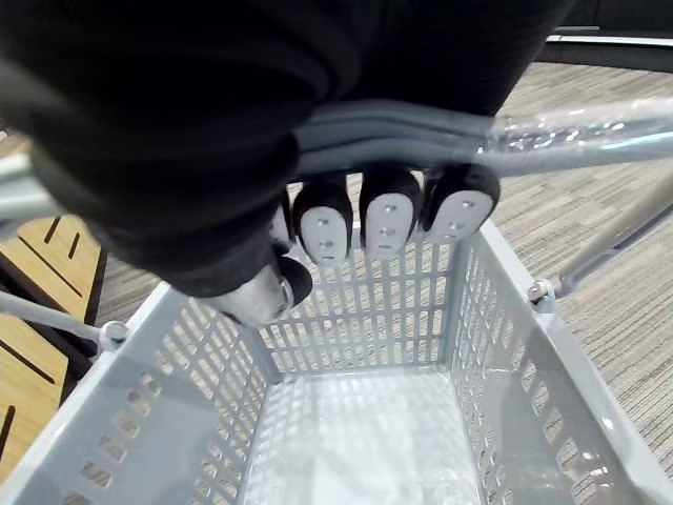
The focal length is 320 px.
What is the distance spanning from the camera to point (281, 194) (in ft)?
0.210

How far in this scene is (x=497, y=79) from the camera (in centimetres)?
6.5

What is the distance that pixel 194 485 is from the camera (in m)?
0.228

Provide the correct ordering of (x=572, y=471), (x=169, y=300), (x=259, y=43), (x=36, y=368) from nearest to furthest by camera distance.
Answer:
(x=259, y=43)
(x=572, y=471)
(x=169, y=300)
(x=36, y=368)

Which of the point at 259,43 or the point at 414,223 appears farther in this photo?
the point at 414,223

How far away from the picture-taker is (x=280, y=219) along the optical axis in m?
0.082

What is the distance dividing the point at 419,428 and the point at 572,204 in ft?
3.405

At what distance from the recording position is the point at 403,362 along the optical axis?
35.5 cm

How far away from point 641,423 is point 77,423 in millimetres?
764

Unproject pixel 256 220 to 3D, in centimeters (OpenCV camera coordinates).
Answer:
(-1.4, -0.9, 6.2)

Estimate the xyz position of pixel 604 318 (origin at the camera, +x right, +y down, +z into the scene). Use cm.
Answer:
(58.4, 11.3, 67.4)

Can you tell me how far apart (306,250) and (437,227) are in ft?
0.126

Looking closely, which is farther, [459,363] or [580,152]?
[459,363]

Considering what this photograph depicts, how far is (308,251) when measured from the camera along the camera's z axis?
0.310 ft

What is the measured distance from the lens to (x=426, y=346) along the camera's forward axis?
33.7 centimetres

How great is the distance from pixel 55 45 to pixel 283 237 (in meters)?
0.058

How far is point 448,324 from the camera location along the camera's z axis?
338 millimetres

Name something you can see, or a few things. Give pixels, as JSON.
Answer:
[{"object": "grey plastic mesh basket", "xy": [338, 326]}]
